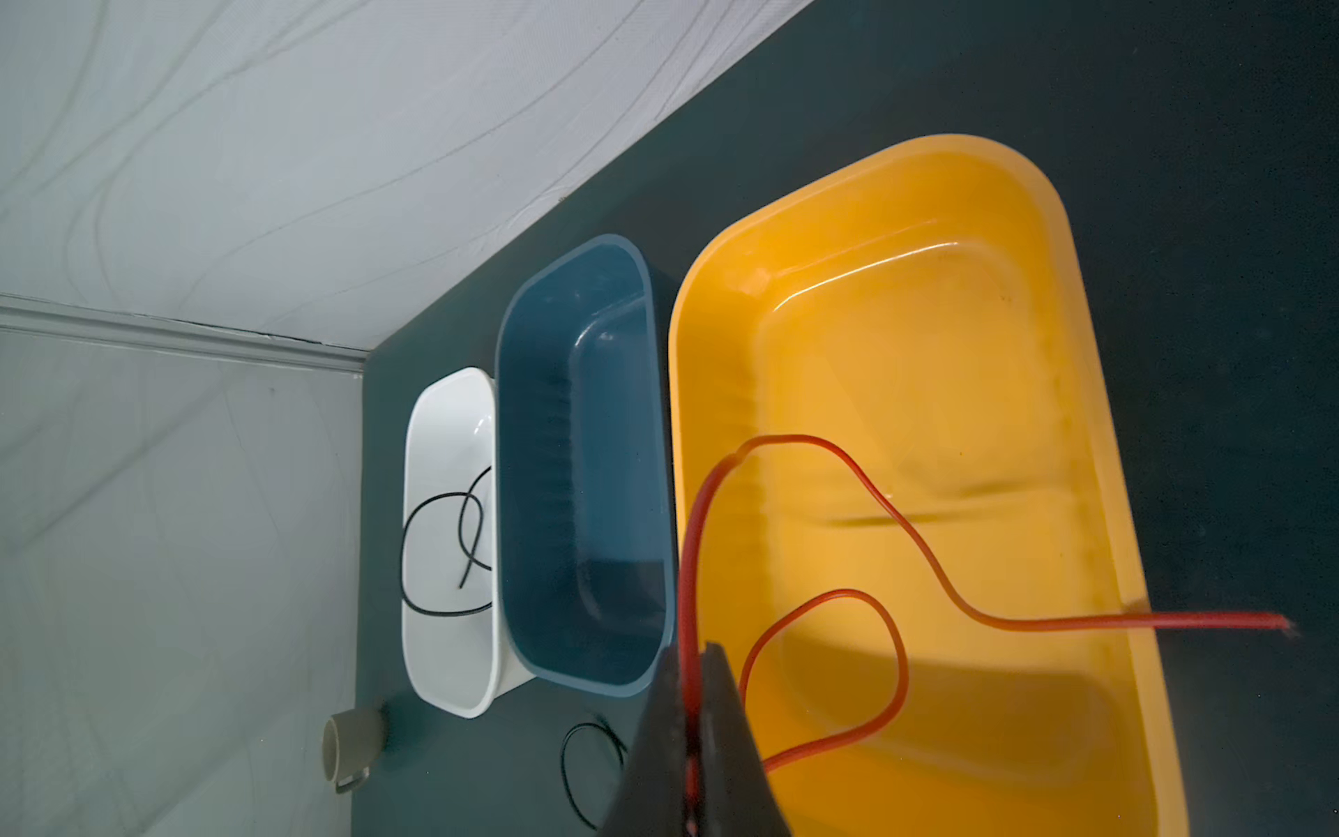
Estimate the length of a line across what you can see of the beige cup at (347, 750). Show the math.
Real size ≈ 7.6 cm
Edge pixels: (321, 750), (381, 750)
Size in pixels = 381 − 321 = 60 px
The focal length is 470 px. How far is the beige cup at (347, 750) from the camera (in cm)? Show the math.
Distance = focal length × real size / size in pixels = 470 × 7.6 / 60 = 59.5 cm
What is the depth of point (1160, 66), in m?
0.180
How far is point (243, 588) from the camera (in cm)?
61.7
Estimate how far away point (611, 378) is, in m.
0.362
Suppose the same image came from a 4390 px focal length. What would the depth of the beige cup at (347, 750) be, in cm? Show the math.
Distance = focal length × real size / size in pixels = 4390 × 7.6 / 60 = 556.1 cm
